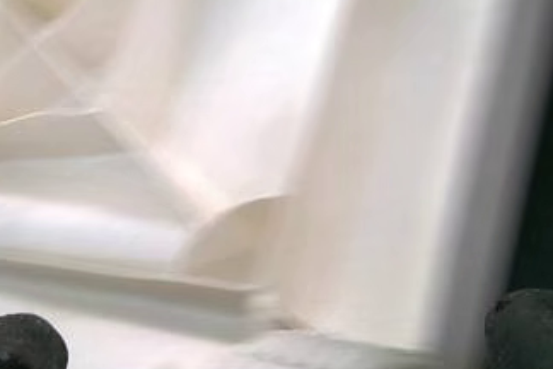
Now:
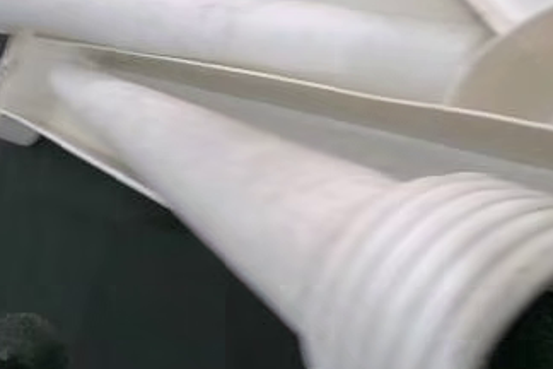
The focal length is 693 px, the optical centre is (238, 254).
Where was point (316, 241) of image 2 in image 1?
[99, 339]
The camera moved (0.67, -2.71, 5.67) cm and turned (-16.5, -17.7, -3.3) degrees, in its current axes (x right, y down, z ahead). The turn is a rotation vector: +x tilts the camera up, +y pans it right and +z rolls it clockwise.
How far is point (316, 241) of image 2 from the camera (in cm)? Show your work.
Match in image 1: (99, 339)
Lens distortion: small
Without the rotation = (99, 339) rotated by (16.5, 17.7, 3.3) degrees = (318, 135)
Shift in y = 135 - 241 = -106 px
Pixels from centre = 135 - 254 = -119 px
Depth = (focal length * move down - pixels from centre * move ahead) / shift = (693 * (-2.71) - (-119) * 5.67) / (-106) = (-1878.03 - (-674.73)) / (-106) = -1203.3 / (-106) = 11.4 cm
